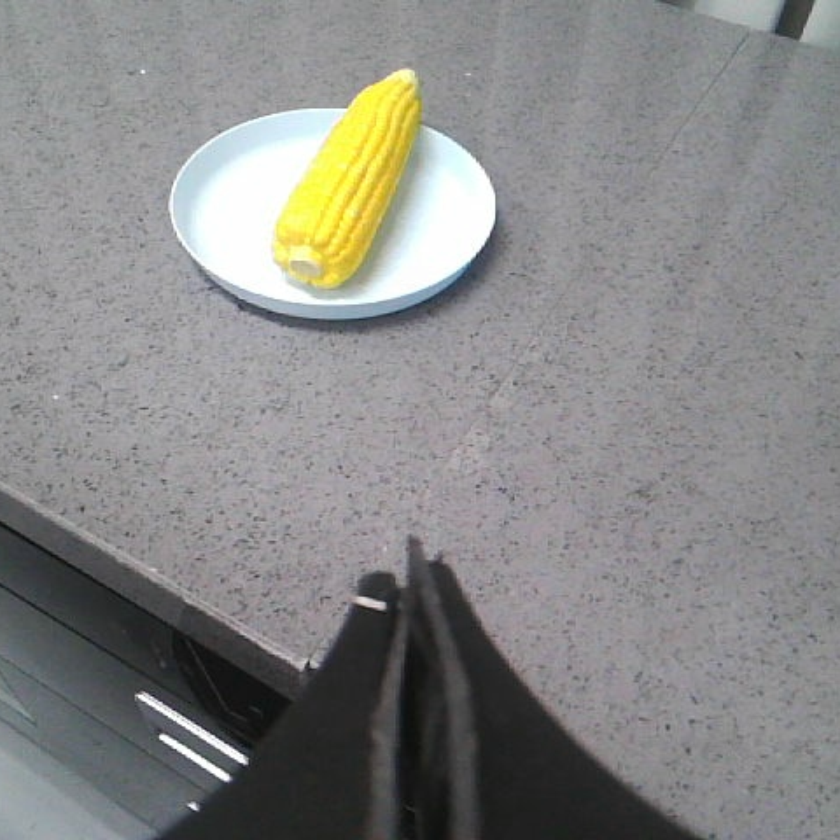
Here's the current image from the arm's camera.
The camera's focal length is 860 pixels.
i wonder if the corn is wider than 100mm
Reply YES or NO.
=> NO
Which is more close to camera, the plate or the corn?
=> the corn
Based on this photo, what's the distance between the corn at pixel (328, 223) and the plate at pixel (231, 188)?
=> ~109mm
